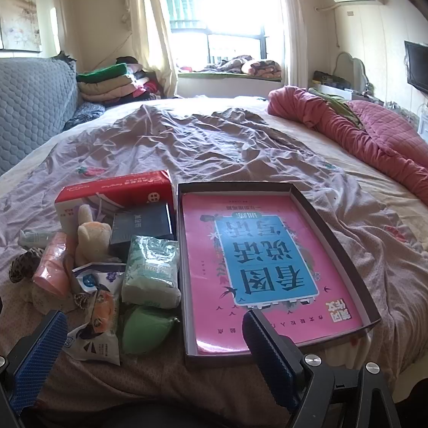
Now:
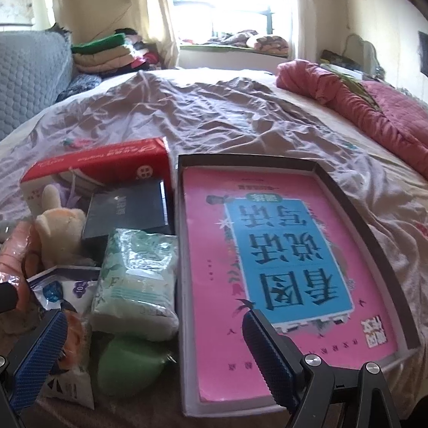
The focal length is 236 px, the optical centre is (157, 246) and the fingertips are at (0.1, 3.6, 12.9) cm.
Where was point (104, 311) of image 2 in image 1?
[132, 284]
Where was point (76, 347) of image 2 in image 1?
[109, 315]
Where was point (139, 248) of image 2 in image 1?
[153, 248]
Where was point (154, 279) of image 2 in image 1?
[164, 266]
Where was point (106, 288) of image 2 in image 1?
[133, 271]
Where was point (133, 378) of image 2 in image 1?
[150, 336]
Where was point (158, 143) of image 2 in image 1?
[163, 175]
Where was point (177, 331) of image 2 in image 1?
[180, 301]
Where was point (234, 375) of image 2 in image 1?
[223, 336]
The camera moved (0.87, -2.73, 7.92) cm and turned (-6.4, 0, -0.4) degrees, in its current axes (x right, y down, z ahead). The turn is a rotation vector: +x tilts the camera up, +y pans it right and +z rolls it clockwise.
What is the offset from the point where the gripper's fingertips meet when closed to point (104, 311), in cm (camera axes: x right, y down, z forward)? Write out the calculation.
Same point in image 1: (132, 284)
Lens distortion: small
With the camera's turn undone = (132, 284) rotated by (6.4, 0, 0.4) degrees = (132, 257)
Parallax in y = 257 − 311 = -54 px
Pixels from centre = 257 − 246 = 11 px
Depth = (focal length × move down − pixels from centre × move ahead) / parallax = (236 × (-2.73) − 11 × 7.92) / (-54) = (-644.28 − 87.12) / (-54) = -731.4 / (-54) = 13.5 cm
Right of the camera = (x − centre x) × depth / focal length = (104 − 157) × 13.5 / 236 = -3.0 cm
Down from the camera = (y − centre y) × depth / focal length = (311 − 246) × 13.5 / 236 = 3.7 cm
Offset = (right, down, depth) − fingertips = (-3.0, 3.7, 13.5) − (0.1, 3.6, 12.9) = (-3.1, 0.1, 0.6) cm
Between the fingers? maybe
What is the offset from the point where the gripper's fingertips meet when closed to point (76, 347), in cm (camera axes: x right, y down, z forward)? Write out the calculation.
Same point in image 1: (109, 315)
Lens distortion: too large to triangulate
Depth ≈ 14.6 cm
Right of the camera ≈ -5.6 cm
Down from the camera ≈ 6.9 cm
Offset = (right, down, depth) − fingertips = (-5.6, 6.9, 14.6) − (0.1, 3.6, 12.9) = (-5.7, 3.3, 1.7) cm
Between the fingers? no
